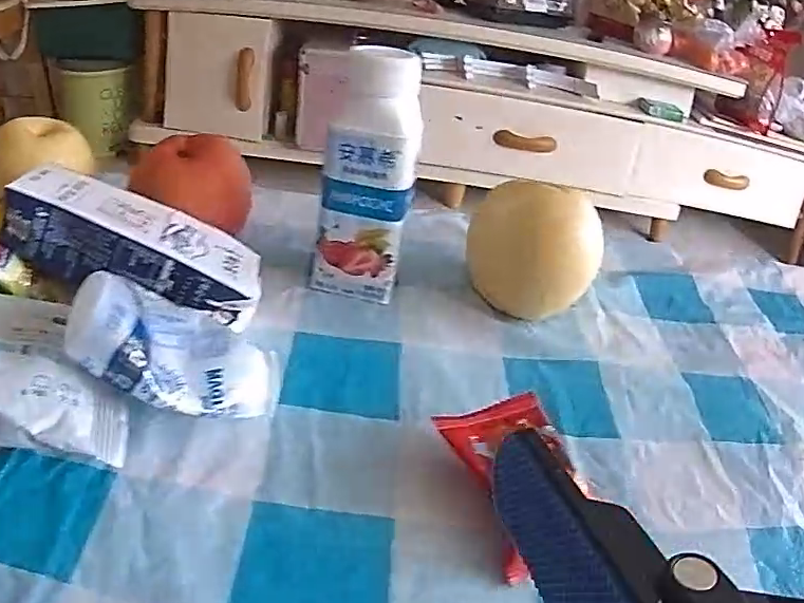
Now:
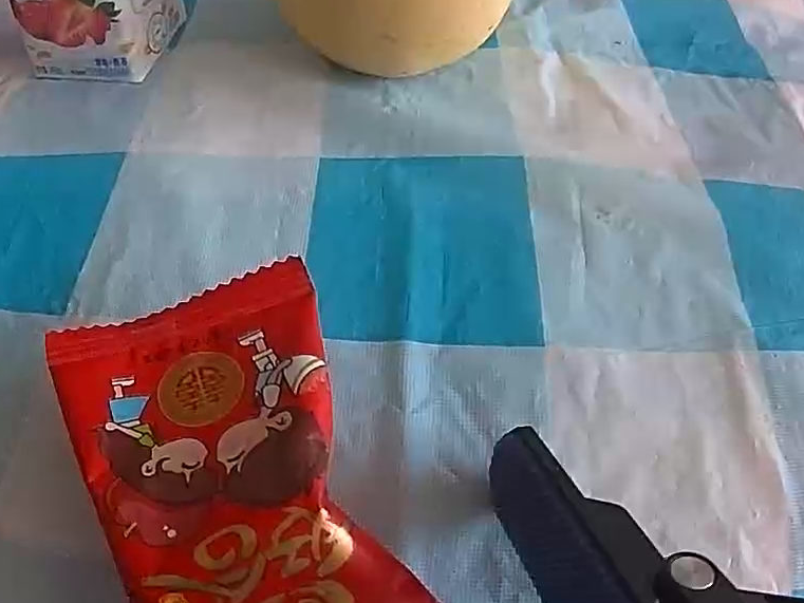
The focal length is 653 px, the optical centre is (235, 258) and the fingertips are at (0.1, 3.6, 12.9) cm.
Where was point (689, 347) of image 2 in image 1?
[681, 440]
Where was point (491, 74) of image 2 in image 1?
[572, 320]
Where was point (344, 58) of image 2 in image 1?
[508, 307]
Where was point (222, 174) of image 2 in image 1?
[458, 361]
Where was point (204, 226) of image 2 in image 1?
[459, 385]
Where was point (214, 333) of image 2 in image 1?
[505, 420]
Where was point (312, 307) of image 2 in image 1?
[541, 412]
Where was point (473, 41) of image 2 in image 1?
[570, 302]
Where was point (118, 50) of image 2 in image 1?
[383, 283]
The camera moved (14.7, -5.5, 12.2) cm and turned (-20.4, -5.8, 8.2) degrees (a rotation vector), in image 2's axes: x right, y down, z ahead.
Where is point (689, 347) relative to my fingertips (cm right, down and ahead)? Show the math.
Same point in image 1: (681, 440)
Lens distortion: too large to triangulate
Depth by eye: about 12.1 cm
Right of the camera: about 10.3 cm
Down from the camera: about 2.0 cm
Offset = (right, down, depth) - fingertips = (10.3, 2.0, 12.1) - (0.1, 3.6, 12.9) = (10.2, -1.6, -0.8) cm
Would closing now pinch that exact spot? no
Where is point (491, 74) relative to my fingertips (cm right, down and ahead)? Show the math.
Same point in image 1: (572, 320)
Lens distortion: too large to triangulate
Depth by eye: about 18.8 cm
Right of the camera: about 8.0 cm
Down from the camera: about -5.8 cm
Offset = (right, down, depth) - fingertips = (8.0, -5.8, 18.8) - (0.1, 3.6, 12.9) = (7.9, -9.4, 5.9) cm
Would closing now pinch that exact spot? no
